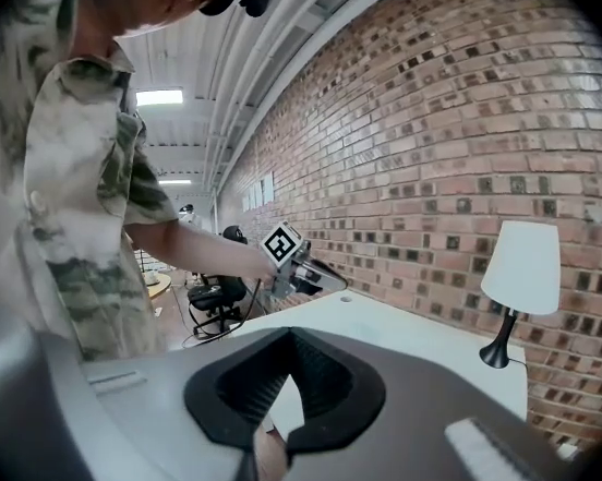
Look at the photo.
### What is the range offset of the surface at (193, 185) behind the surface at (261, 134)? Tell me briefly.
2.07 m.

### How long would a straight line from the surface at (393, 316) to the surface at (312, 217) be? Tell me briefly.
Close to 0.71 m.

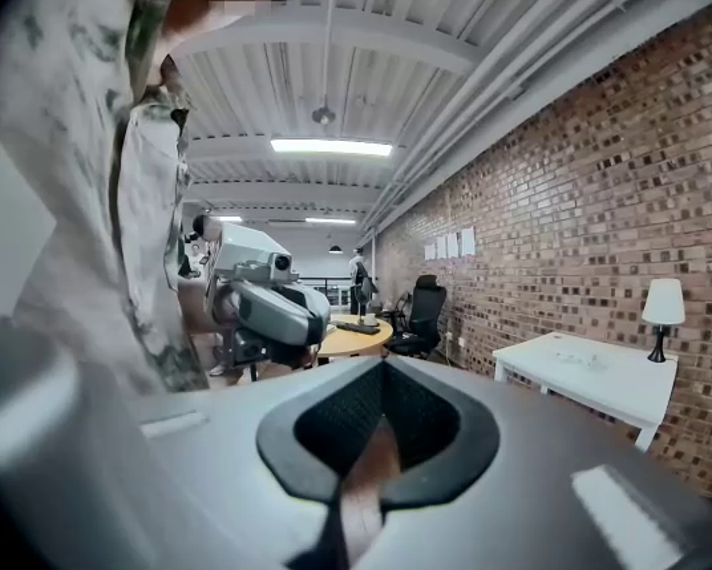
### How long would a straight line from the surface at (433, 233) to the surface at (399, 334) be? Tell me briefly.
Close to 1.46 m.

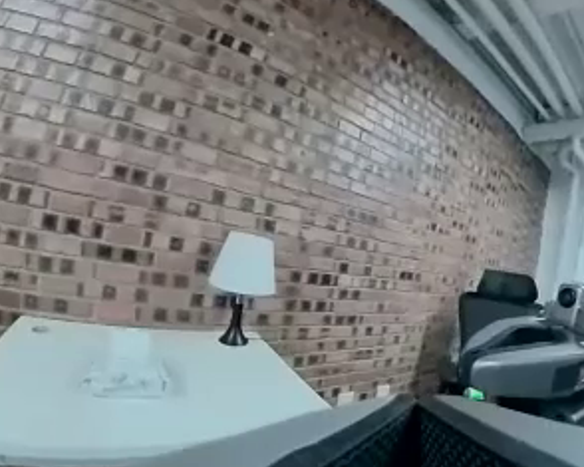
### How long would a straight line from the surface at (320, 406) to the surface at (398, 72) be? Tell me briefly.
Close to 1.47 m.

